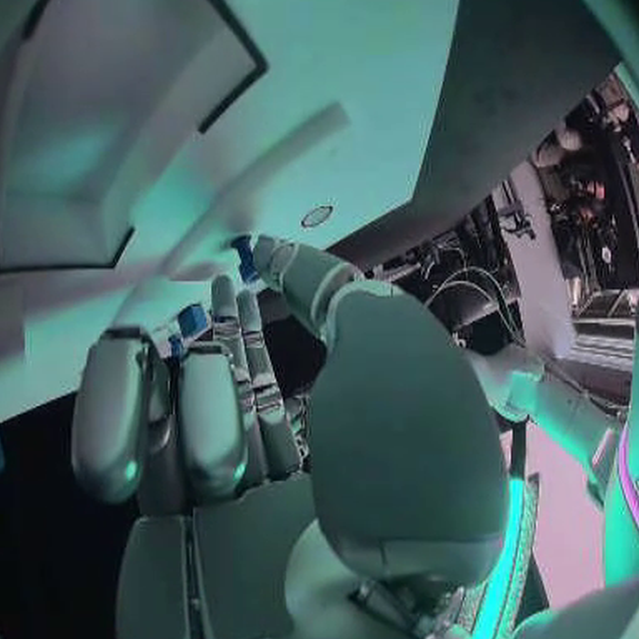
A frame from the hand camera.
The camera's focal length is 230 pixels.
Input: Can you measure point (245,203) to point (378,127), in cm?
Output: Roughly 7.0 centimetres
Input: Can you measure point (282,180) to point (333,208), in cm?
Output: Roughly 6.1 centimetres
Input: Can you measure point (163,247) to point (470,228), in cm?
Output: Roughly 64.0 centimetres
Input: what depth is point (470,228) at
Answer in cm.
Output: Roughly 49.4 centimetres
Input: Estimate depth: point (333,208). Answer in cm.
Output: Roughly 14.7 centimetres
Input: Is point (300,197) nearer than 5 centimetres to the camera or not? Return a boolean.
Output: False
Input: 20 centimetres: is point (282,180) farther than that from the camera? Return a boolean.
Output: False
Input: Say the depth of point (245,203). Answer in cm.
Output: Roughly 9.3 centimetres
